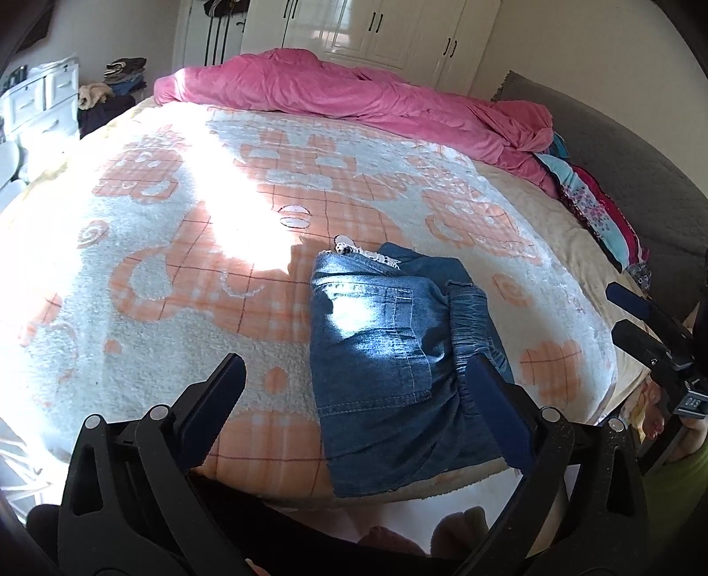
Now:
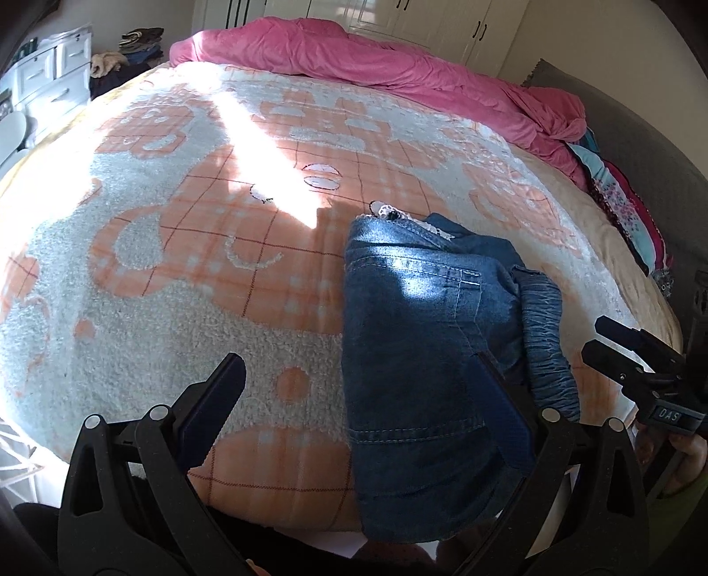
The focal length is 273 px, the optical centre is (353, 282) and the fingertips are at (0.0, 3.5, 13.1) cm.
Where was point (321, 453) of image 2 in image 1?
[299, 430]
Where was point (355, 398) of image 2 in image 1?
[320, 388]
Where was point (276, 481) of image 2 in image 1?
[266, 453]
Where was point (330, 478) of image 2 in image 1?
[307, 450]
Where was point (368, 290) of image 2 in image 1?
[325, 309]
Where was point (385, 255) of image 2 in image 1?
[337, 282]
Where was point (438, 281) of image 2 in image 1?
[378, 298]
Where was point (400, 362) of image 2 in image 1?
[348, 357]
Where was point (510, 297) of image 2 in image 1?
[441, 307]
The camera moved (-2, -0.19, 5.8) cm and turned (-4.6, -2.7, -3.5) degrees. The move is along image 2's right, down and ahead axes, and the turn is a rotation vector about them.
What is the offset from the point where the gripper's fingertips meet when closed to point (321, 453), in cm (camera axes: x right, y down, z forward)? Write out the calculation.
Match in image 1: (299, 430)
Lens distortion: large, but it has little effect on this depth
With the camera's turn undone = (299, 430) rotated by (4.6, 2.7, 3.5) degrees = (306, 399)
Shift in y = 399 − 453 = -54 px
Pixels from centre = 399 − 282 = 117 px
Depth = (focal length × move down − pixels from centre × move ahead) ÷ shift = (273 × (-0.19) − 117 × 5.8) ÷ (-54) = (-51.87 − 678.6) ÷ (-54) = -730.47 ÷ (-54) = 13.5 cm
Right of the camera ≈ -1.9 cm
Down from the camera ≈ 9.9 cm
Offset = (right, down, depth) − fingertips = (-1.9, 9.9, 13.5) − (0.0, 3.5, 13.1) = (-1.9, 6.4, 0.4) cm
Is that point where the fingertips would close? no
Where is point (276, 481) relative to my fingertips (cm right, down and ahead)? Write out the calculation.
Match in image 1: (266, 453)
Lens distortion: too large to triangulate
Depth by eye ≈ 11.4 cm
Right of the camera ≈ -4.2 cm
Down from the camera ≈ 10.8 cm
Offset = (right, down, depth) − fingertips = (-4.2, 10.8, 11.4) − (0.0, 3.5, 13.1) = (-4.2, 7.3, -1.7) cm
Is that point where the fingertips would close? no
